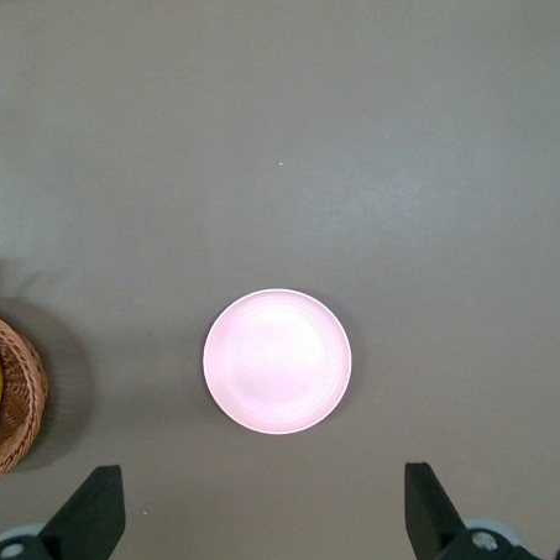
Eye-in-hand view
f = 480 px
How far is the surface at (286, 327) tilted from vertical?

About 89 deg.

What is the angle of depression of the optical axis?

About 86 deg.

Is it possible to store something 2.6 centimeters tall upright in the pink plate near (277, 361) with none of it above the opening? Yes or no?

No.

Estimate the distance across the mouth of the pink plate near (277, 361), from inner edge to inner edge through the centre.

About 18.1 centimeters.

